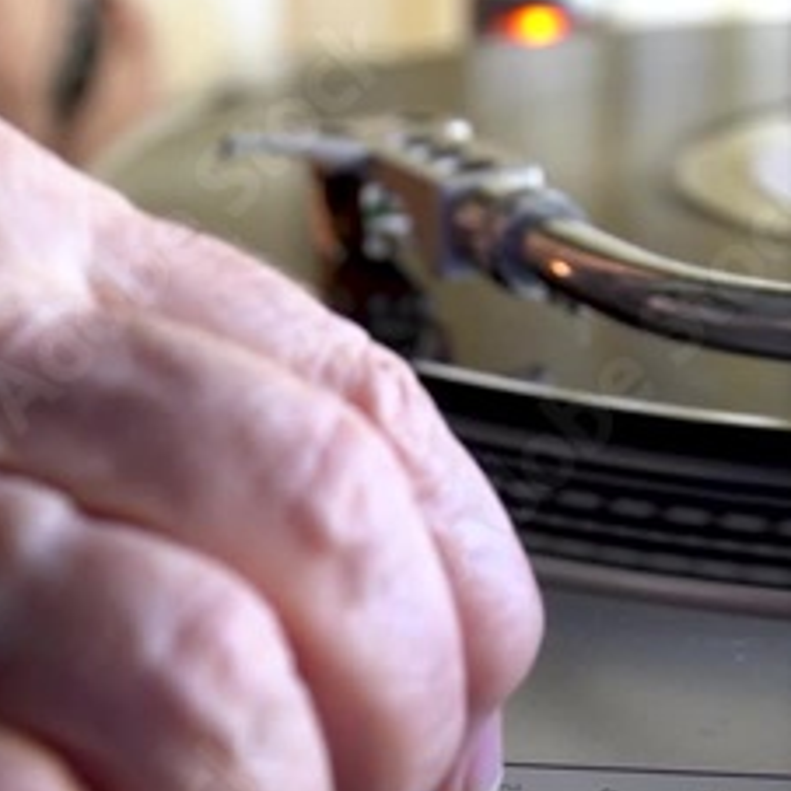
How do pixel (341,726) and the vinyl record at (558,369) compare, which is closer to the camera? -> Pixel (341,726), by the look of it.
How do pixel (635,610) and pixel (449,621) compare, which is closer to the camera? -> Pixel (449,621), by the look of it.
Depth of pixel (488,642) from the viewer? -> 53.1cm.
